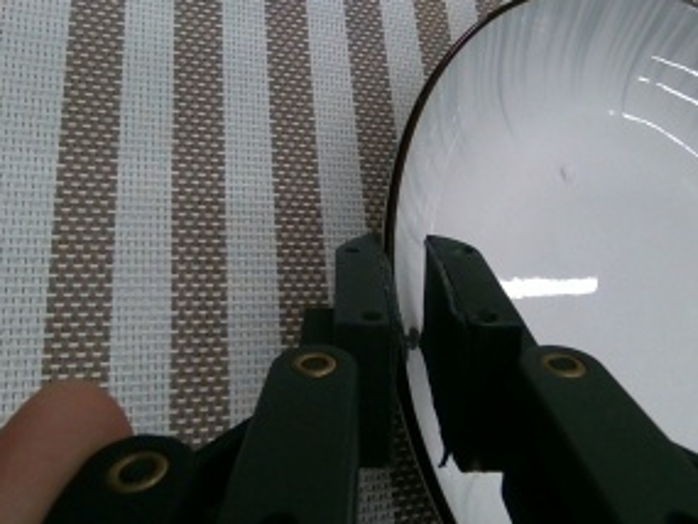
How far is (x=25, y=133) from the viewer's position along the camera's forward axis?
110 mm

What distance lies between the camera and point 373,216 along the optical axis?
0.132 metres

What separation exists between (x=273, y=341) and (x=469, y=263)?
4.8 centimetres

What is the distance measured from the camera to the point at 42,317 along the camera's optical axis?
102 millimetres

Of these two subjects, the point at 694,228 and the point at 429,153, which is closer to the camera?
the point at 429,153

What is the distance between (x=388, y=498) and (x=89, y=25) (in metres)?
0.125

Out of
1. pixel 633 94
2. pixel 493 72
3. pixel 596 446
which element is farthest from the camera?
pixel 633 94

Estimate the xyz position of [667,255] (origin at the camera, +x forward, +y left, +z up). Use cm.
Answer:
(15.8, -9.6, 0.2)

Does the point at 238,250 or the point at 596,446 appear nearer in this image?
the point at 596,446

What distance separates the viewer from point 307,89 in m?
0.136

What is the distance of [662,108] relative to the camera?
6.39 inches

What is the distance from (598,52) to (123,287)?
135 mm

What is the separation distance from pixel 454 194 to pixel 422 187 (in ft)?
0.063

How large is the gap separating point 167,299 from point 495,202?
0.080 metres

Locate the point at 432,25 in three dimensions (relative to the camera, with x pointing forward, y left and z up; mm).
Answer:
(157, -25, 71)

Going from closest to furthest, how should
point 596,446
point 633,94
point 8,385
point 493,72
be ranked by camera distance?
1. point 596,446
2. point 8,385
3. point 493,72
4. point 633,94

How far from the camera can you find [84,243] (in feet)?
0.354

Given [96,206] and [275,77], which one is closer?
[96,206]

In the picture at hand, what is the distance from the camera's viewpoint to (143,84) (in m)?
0.121

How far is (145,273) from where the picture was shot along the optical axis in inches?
4.35

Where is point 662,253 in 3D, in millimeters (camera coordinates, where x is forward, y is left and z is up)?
(157, -94, 3)

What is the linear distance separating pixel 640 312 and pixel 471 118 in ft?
0.247

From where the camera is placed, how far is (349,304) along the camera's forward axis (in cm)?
8.0
